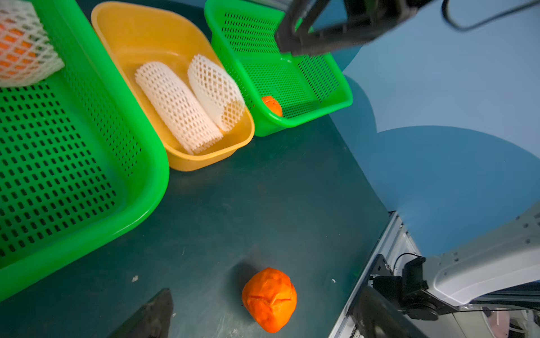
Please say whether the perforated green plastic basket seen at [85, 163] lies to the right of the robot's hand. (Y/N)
N

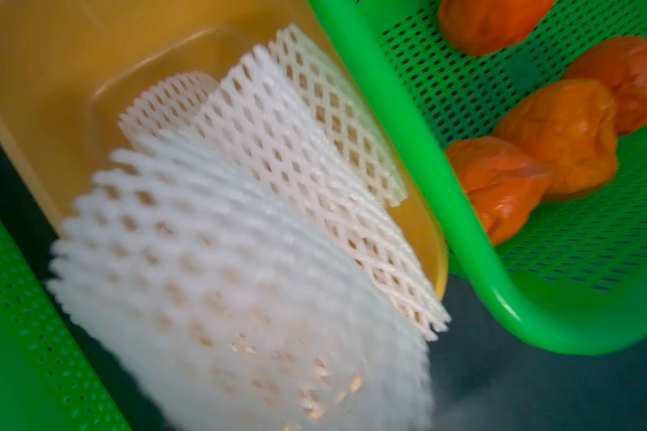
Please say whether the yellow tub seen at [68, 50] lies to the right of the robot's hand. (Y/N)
N

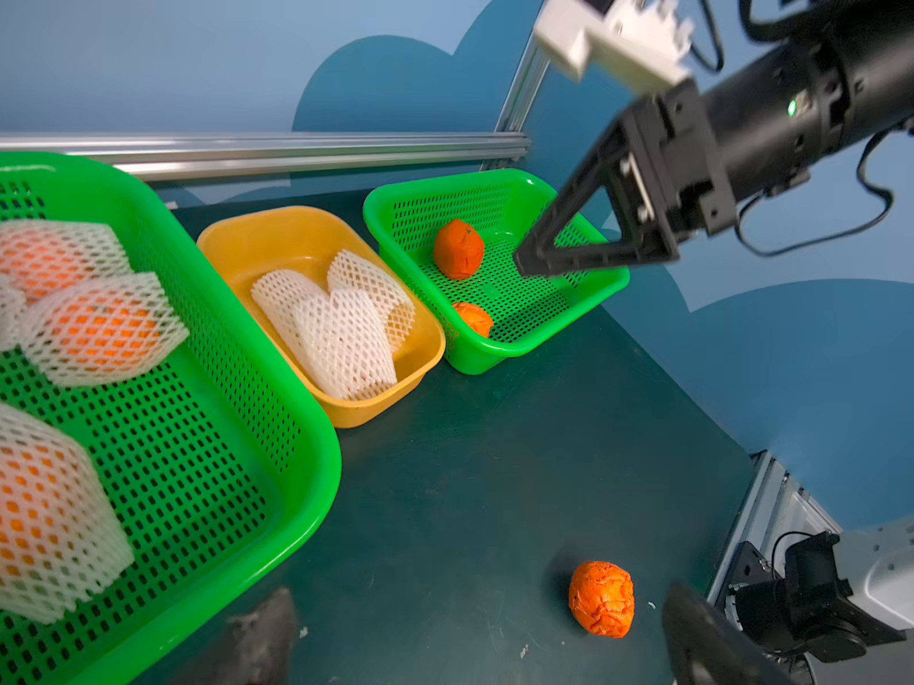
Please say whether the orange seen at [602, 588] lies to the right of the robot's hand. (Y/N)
Y

